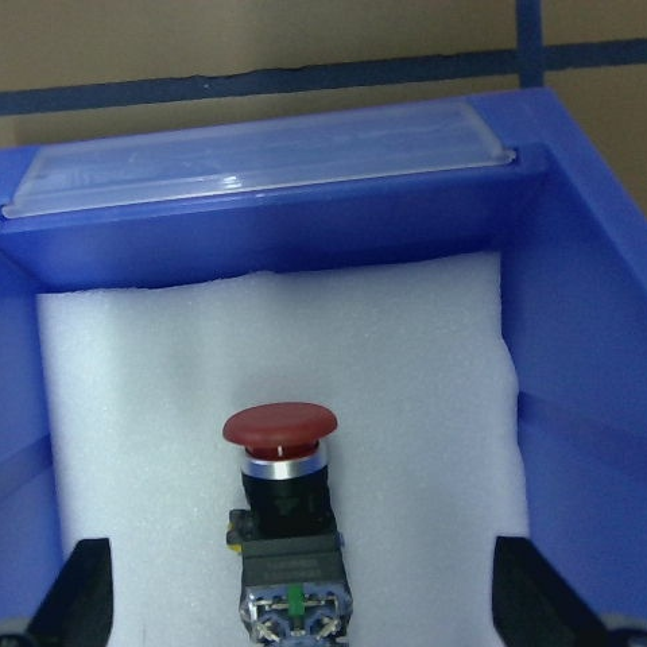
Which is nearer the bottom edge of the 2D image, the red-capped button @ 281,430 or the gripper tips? The gripper tips are nearer the bottom of the 2D image than the red-capped button @ 281,430.
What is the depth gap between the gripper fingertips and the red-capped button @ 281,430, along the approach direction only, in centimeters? Around 4 cm to go.
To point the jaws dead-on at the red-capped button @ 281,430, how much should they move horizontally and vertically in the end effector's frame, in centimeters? The gripper should go 1 cm to the left and 2 cm up.
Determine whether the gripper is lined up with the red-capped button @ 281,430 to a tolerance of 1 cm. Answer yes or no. no
